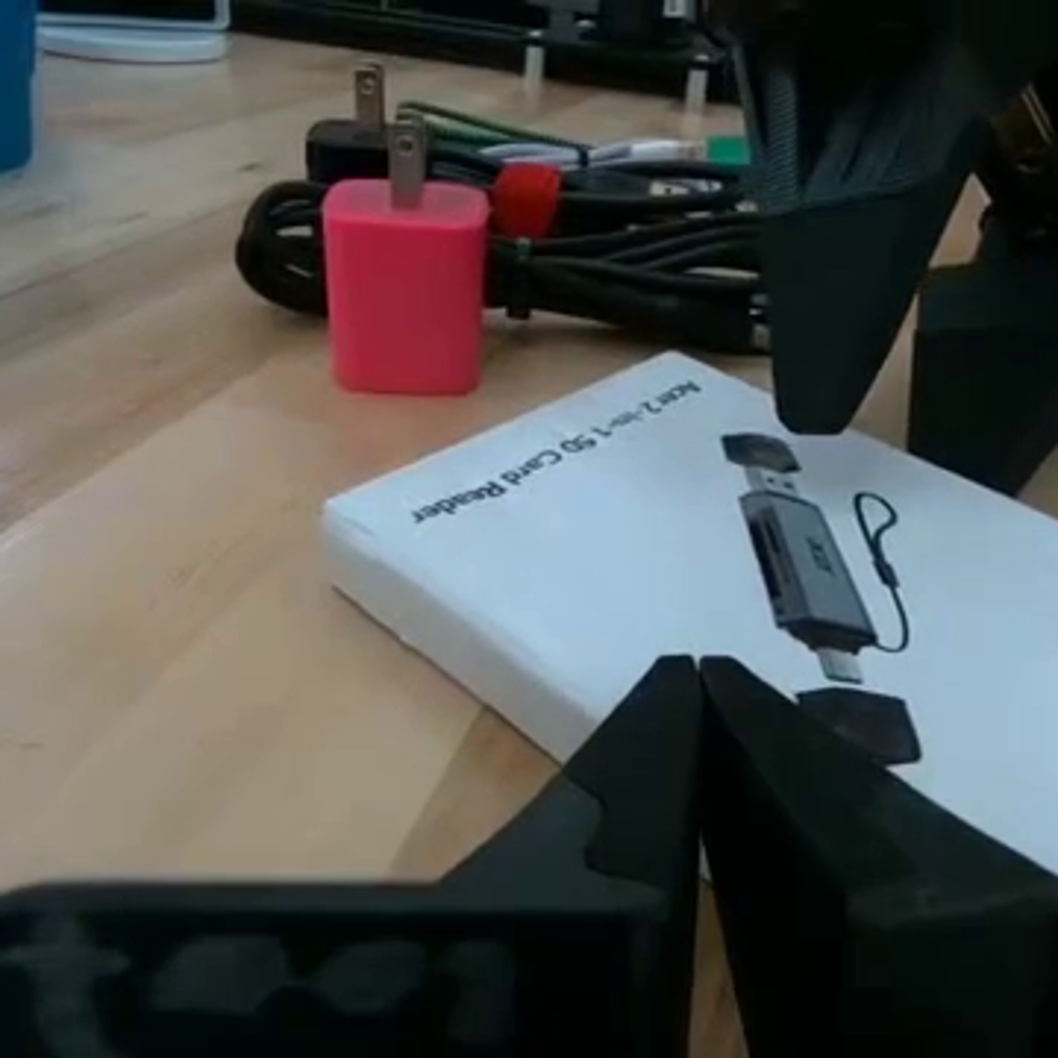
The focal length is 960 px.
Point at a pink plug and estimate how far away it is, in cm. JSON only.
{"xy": [404, 224], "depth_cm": 19.8}
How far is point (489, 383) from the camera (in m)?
0.229
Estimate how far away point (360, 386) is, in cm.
21.4
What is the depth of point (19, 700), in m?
0.119
